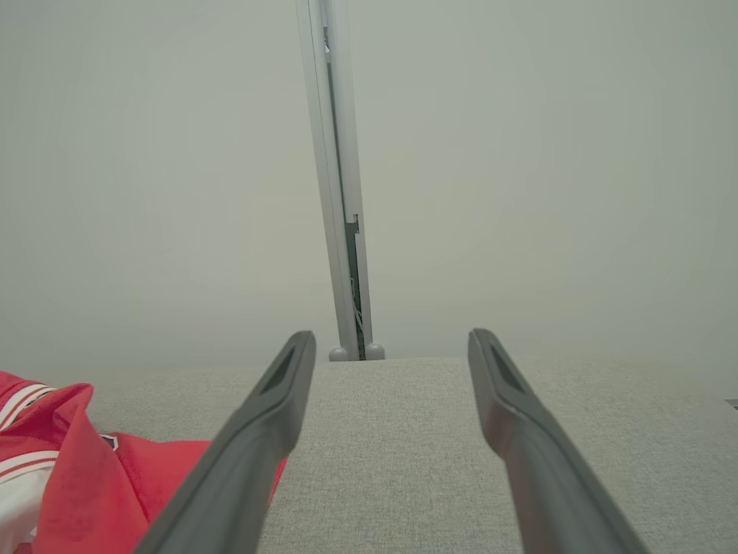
[INFO] the garment @ (10,455) distance from viewpoint (centimeters): 24.5
[INFO] pixel (14,497) depth (centimeters): 22.2
[INFO] pixel (583,340) z-depth (centimeters): 72.8
[INFO] pixel (453,115) distance to camera (centimeters): 63.1
[INFO] pixel (347,84) distance from viewpoint (centimeters): 63.2
[INFO] closest between pixel (364,386) and pixel (696,72): pixel (364,386)
[INFO] viewer distance to pixel (541,202) (centimeters): 65.9
